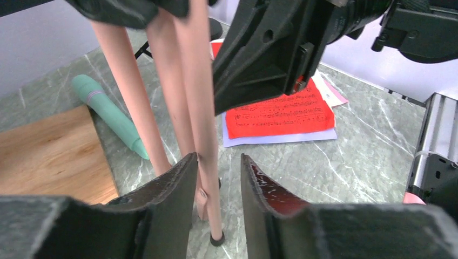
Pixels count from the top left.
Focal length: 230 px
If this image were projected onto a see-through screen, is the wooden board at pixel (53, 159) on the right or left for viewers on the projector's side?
left
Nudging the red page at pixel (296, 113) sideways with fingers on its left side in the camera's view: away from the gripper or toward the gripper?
away from the gripper
